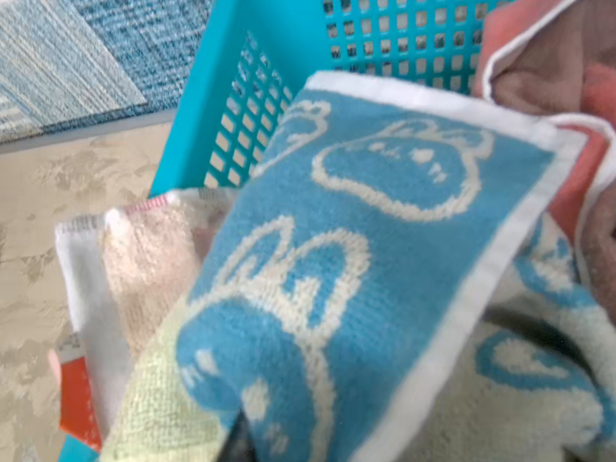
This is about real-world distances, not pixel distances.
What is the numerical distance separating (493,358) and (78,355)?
12.3 centimetres

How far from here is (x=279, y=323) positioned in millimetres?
86

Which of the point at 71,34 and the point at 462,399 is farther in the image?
the point at 71,34

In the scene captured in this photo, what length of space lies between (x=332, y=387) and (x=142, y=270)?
8.8 cm

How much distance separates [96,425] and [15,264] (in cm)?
26.4

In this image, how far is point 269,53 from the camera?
223 millimetres

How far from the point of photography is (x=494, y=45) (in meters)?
0.17

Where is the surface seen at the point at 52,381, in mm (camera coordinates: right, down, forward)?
(-172, 95, 261)

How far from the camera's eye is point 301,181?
0.364ft

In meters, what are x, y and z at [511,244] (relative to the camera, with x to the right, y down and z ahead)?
(0.053, 0.003, 0.100)

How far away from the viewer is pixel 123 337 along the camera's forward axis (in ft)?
0.42

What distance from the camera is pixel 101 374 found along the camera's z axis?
0.12 m

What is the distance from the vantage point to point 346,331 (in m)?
0.08

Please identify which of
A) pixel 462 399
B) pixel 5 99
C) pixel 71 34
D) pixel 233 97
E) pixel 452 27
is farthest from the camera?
pixel 5 99

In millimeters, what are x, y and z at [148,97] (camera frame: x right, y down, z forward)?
(-152, -120, 359)

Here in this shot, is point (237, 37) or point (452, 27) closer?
point (237, 37)

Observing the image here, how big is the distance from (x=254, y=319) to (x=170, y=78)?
314 millimetres

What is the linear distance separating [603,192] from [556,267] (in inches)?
2.28

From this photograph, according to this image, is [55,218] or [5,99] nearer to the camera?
[55,218]

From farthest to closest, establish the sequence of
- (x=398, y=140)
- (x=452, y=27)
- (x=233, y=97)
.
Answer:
1. (x=452, y=27)
2. (x=233, y=97)
3. (x=398, y=140)

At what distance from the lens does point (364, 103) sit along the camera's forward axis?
161 mm

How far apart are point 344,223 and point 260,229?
22mm

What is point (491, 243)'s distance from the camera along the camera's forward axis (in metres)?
0.10
